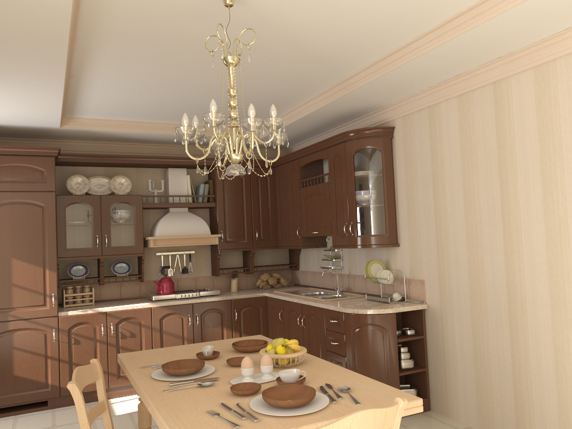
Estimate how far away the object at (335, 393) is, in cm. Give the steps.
Opposite edges: (326, 383), (341, 399)
Actual size ≈ 8.6 cm
Size in pixels = sqrt((341 - 326)^2 + (399 - 383)^2) = 22 px
Focal length ≈ 500 px
Distance = focal length * actual size / size in pixels = 500 * 8.6 / 22 = 195.5 cm
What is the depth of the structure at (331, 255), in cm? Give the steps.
Opposite edges: (331, 236), (332, 272)
Actual size ≈ 37.7 cm
Size in pixels = sqrt((332 - 331)^2 + (272 - 236)^2) = 36 px
Distance = focal length * actual size / size in pixels = 500 * 37.7 / 36 = 523.6 cm
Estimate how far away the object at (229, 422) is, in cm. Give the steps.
Opposite edges: (207, 410), (239, 427)
Actual size ≈ 12.4 cm
Size in pixels = sqrt((239 - 207)^2 + (427 - 410)^2) = 36 px
Distance = focal length * actual size / size in pixels = 500 * 12.4 / 36 = 172.2 cm
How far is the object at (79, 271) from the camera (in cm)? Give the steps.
Opposite edges: (67, 270), (89, 270)
Actual size ≈ 21.4 cm
Size in pixels = 89 - 67 = 22 px
Distance = focal length * actual size / size in pixels = 500 * 21.4 / 22 = 486.4 cm
